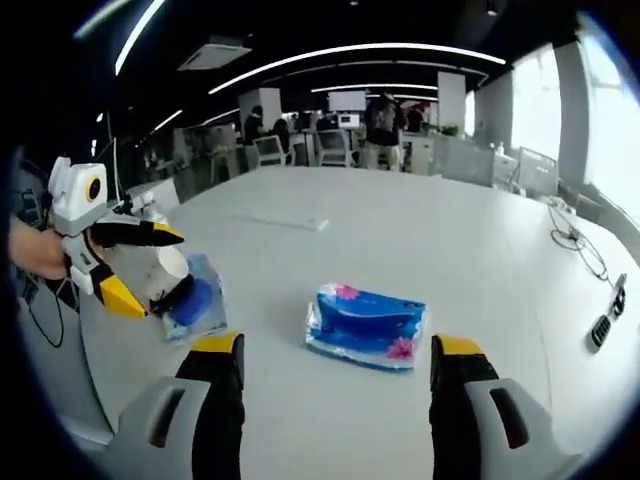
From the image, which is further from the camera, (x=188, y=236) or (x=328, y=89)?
(x=328, y=89)

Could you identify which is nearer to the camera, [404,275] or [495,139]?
[404,275]

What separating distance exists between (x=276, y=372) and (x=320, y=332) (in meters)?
0.073

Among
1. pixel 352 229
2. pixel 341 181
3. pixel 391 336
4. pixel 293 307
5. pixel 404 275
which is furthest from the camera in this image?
pixel 341 181

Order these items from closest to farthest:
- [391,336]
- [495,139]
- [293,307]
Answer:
[391,336] < [293,307] < [495,139]

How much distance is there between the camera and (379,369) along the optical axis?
0.662 ft

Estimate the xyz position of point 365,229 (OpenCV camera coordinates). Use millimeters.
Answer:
(70, -33, 463)

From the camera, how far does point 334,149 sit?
2643 mm

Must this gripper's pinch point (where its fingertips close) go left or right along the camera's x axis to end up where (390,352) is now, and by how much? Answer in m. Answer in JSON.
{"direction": "right", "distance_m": 0.053}

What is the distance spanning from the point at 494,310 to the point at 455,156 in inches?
70.86

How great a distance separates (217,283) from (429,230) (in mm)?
443

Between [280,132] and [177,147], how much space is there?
2807 mm

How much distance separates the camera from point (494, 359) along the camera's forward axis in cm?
17.8

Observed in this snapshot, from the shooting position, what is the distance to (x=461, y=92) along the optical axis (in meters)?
3.507

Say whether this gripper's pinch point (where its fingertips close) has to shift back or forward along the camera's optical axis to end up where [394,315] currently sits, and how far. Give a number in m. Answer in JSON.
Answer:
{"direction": "forward", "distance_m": 0.093}

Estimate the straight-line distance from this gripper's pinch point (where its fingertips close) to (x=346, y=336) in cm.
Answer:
12.1

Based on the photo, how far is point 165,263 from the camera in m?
0.258

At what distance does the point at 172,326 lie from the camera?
23.2cm

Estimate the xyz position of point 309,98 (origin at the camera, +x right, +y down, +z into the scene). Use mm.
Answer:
(-528, -3181, 3792)

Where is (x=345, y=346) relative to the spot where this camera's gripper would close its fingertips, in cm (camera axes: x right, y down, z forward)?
(0.2, 6.3, 9.8)

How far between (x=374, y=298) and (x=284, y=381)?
162mm

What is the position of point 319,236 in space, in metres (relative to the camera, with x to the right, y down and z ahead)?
(-0.030, -0.017, 0.448)

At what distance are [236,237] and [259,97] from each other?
4.908 metres

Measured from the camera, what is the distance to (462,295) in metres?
0.279

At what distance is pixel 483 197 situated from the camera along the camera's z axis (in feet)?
2.075

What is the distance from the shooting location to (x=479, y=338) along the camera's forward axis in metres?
0.210

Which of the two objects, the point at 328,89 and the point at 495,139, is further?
the point at 328,89
